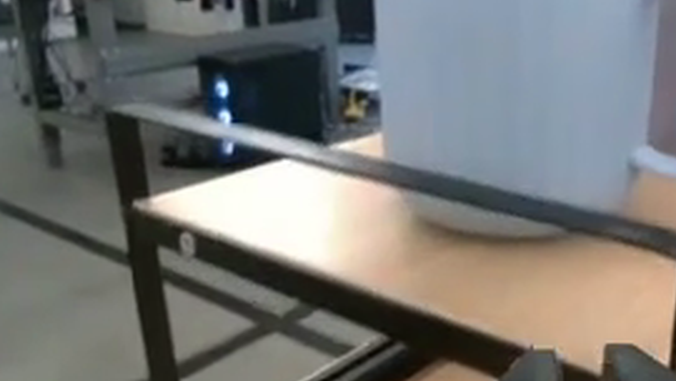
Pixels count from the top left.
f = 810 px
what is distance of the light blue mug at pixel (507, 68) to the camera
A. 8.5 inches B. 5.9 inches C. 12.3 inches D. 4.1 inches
A
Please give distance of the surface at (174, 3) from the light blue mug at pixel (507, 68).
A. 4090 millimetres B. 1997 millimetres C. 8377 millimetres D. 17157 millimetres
A
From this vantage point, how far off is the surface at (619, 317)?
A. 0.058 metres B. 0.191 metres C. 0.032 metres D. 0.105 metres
B
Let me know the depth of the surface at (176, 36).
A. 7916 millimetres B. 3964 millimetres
B
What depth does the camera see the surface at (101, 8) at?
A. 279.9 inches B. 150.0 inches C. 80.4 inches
B
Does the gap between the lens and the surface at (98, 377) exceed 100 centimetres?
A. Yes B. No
A
